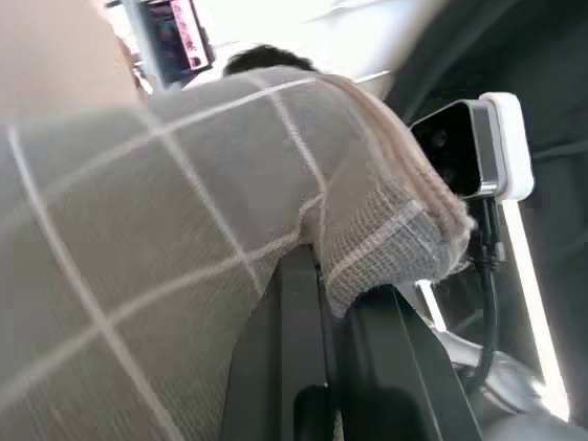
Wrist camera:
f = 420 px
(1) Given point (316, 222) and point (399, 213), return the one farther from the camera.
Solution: point (316, 222)
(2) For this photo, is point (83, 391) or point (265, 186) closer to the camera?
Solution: point (83, 391)
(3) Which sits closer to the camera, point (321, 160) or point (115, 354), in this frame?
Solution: point (115, 354)
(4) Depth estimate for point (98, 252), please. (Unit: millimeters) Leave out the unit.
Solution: 93
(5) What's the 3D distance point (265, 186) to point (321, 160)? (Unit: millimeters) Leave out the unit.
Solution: 16
